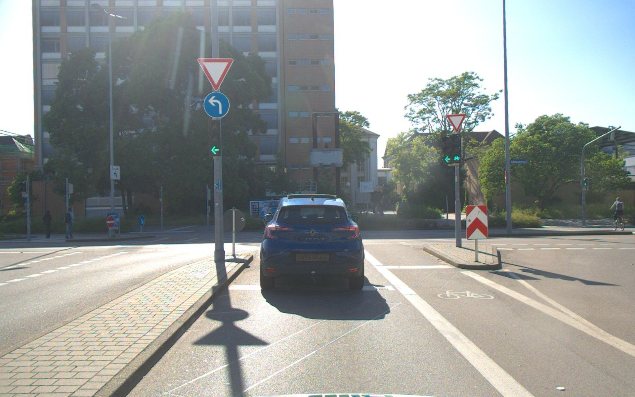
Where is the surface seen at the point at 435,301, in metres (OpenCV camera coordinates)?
(1.70, 1.52, 8.02)

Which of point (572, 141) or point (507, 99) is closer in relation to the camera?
point (507, 99)

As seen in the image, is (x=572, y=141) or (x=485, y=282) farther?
(x=572, y=141)

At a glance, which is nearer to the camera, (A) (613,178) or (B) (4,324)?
(B) (4,324)

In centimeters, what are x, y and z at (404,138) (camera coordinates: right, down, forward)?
(1203, -794, 7858)

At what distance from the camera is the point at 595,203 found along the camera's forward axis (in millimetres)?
45134

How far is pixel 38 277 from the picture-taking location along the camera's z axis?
11.7 m

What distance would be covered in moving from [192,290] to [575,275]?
756 centimetres

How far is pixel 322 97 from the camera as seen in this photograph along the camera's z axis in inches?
3095

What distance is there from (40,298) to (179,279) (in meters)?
2.19

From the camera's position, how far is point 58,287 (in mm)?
9725

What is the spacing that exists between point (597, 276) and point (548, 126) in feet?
118

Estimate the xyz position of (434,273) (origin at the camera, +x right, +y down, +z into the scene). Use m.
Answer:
(2.56, 1.72, 12.27)

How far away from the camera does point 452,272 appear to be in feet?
37.0

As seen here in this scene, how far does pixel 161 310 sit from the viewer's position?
6800mm

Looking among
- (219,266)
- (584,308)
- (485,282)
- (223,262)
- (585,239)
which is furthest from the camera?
(585,239)

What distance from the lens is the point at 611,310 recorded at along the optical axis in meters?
7.49

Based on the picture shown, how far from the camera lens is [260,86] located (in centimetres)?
5426

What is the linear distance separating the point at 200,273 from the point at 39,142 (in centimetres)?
7689

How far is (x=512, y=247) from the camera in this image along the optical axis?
16.0 meters

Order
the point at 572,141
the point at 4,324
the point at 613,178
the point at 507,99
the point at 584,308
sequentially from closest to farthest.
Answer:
1. the point at 4,324
2. the point at 584,308
3. the point at 507,99
4. the point at 572,141
5. the point at 613,178

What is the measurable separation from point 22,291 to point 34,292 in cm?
33

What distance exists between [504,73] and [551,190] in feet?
76.2
